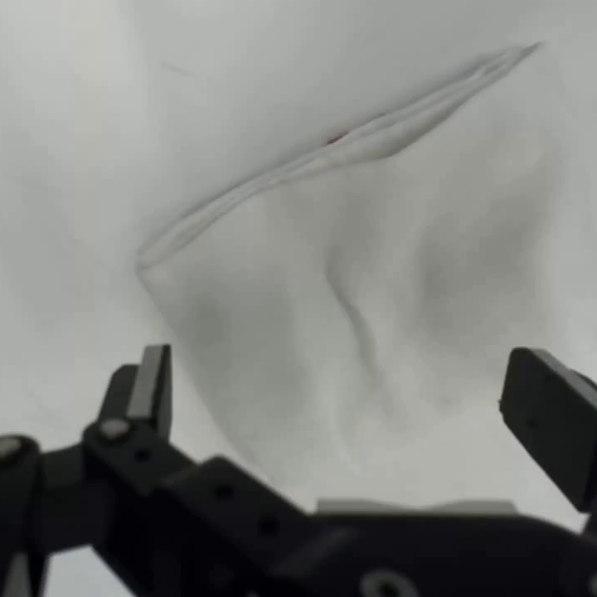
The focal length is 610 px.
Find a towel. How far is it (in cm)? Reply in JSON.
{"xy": [351, 284], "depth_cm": 28.5}
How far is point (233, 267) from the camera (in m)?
0.292
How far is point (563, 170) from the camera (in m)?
0.254
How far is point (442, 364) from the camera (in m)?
0.298
